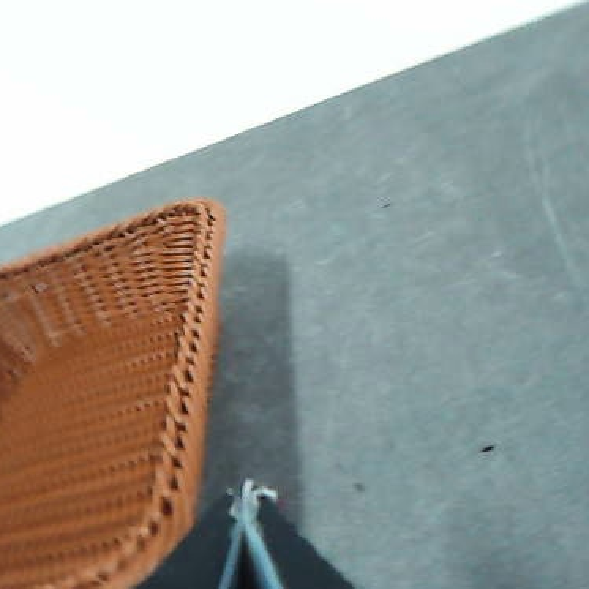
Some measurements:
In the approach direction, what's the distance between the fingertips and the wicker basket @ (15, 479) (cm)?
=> The wicker basket @ (15, 479) is 20.0 cm ahead.
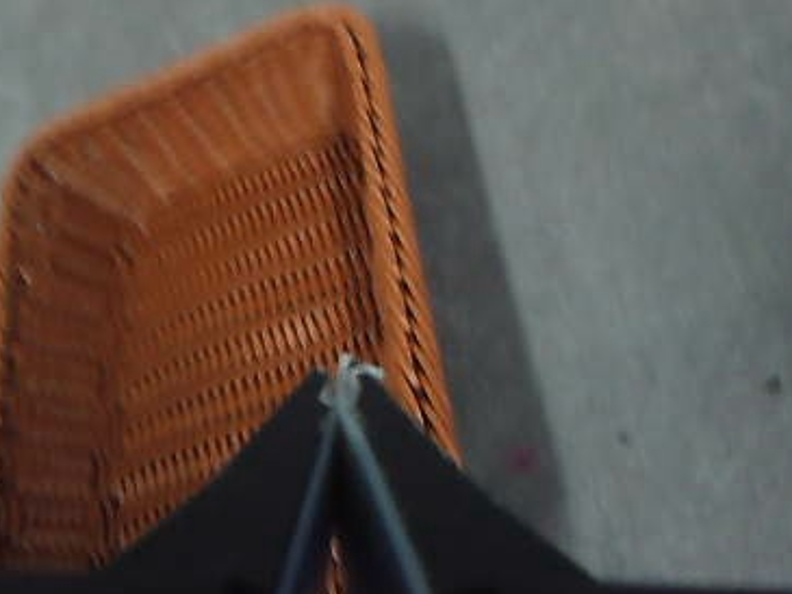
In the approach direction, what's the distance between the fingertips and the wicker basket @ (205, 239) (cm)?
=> The wicker basket @ (205, 239) is 30.6 cm ahead.
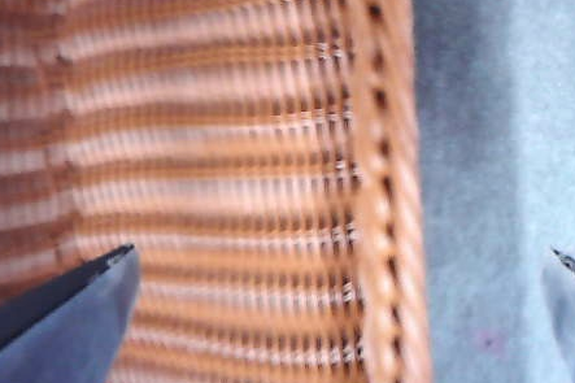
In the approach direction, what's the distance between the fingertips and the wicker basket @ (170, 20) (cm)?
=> The wicker basket @ (170, 20) is 10.8 cm ahead.
